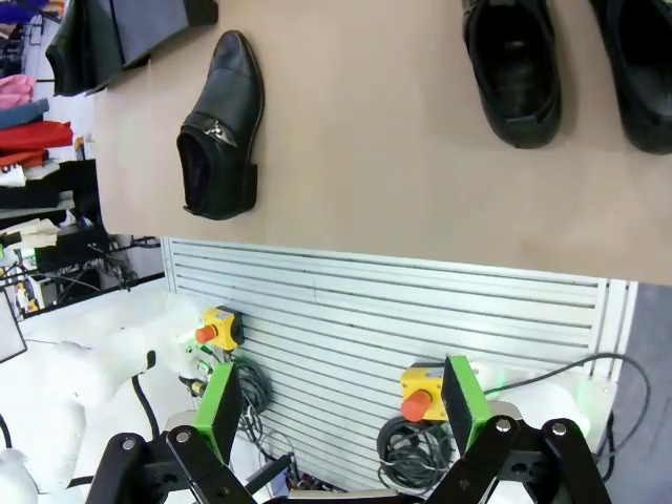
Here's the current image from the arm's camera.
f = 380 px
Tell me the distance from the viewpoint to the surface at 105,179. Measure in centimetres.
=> ~82.4cm.
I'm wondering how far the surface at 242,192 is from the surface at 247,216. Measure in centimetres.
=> ~6.7cm.
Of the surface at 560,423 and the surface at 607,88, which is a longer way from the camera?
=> The surface at 607,88.
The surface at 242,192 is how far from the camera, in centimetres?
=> ~50.1cm.
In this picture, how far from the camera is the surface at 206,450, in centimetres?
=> ~9.9cm.
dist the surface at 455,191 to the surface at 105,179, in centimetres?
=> ~84.2cm.
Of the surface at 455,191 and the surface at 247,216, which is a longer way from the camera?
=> The surface at 247,216.
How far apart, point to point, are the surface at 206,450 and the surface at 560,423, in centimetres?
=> ~11.0cm.
